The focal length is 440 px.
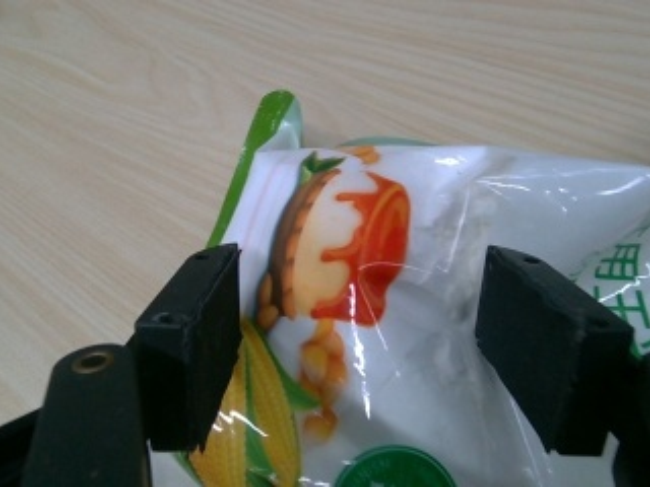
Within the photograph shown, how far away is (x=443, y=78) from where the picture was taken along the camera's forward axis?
7.50 inches

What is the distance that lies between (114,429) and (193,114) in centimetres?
17.3

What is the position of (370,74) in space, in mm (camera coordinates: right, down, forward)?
(20, -76, 197)

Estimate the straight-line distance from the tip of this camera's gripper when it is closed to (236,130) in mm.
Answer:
106

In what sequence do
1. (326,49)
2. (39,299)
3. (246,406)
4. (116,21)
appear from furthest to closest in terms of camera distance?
(116,21)
(326,49)
(39,299)
(246,406)

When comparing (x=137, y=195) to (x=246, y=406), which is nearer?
(x=246, y=406)

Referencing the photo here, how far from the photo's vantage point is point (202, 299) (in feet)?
0.24

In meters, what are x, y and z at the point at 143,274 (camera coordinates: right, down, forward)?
(-0.068, 0.012, 0.164)

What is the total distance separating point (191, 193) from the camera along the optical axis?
0.18 meters

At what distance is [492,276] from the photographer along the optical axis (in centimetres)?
8.9

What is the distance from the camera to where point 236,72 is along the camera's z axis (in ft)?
0.69

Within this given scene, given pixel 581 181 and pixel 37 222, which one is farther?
pixel 37 222

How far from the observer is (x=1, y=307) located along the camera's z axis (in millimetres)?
166

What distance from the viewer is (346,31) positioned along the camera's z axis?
21.2 centimetres

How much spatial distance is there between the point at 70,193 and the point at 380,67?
0.482ft

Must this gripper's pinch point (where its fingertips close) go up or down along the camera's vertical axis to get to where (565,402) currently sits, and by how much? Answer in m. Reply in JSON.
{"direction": "down", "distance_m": 0.018}

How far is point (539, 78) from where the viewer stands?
0.18 metres

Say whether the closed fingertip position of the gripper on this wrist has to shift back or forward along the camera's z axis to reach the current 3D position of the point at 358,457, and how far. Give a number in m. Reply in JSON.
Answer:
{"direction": "back", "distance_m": 0.033}

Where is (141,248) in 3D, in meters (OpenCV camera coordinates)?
(-0.071, 0.002, 0.169)

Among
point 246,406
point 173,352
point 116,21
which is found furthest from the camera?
point 116,21

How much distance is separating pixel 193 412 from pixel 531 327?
0.189 ft

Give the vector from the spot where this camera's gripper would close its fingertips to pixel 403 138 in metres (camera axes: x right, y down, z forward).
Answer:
(0.024, -0.048, 0.064)

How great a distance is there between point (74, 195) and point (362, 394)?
0.535ft

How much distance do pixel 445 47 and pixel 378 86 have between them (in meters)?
0.04

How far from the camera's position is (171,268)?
0.16 m

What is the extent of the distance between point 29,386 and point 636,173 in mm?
198

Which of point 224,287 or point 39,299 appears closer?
point 224,287
